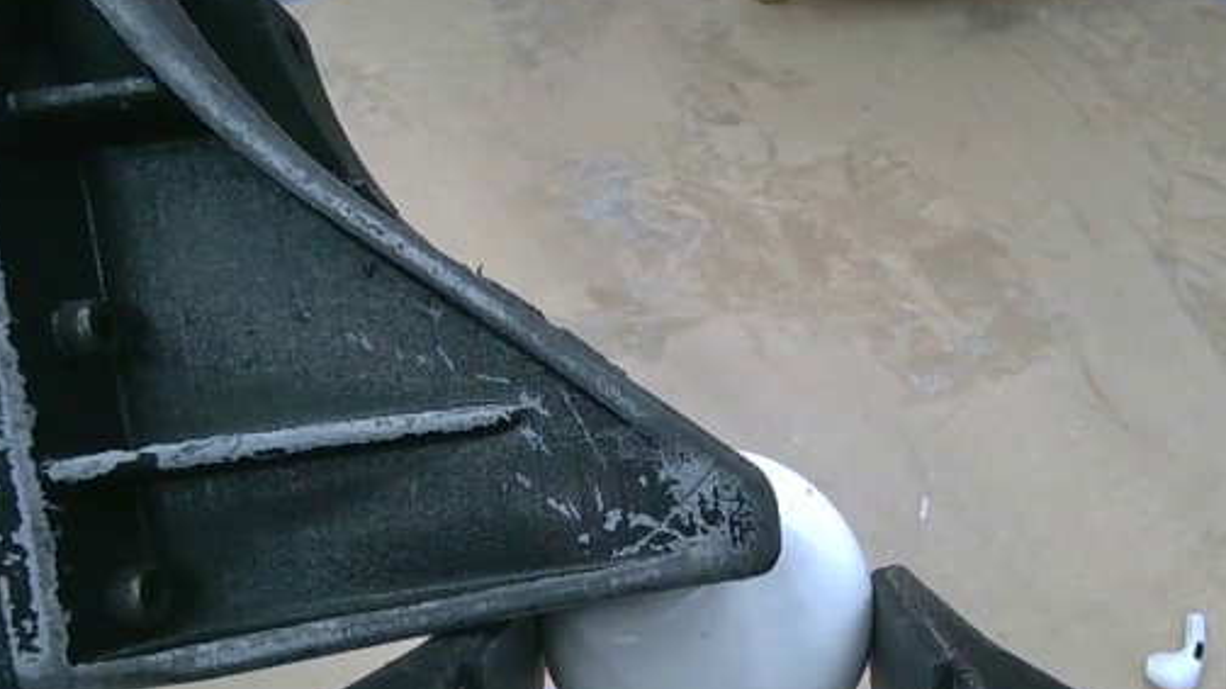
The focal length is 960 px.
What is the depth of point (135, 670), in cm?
9.9
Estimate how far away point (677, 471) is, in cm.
11.7
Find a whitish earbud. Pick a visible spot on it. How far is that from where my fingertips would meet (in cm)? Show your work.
Where the fingertips would meet: pixel (709, 587), depth ≈ 15.0 cm
Whitish earbud: pixel (1173, 673), depth ≈ 31.1 cm
Forward = object depth − fingertip depth = 31.1 − 15.0 = 16.1 cm
Right of the fingertips ≈ 15.1 cm
Down from the fingertips ≈ 4.6 cm
Straight-line distance = √(forward² + right² + down²) = √(16.1² + 15.1² + 4.6²) = 22.5 cm
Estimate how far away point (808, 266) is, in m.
0.410
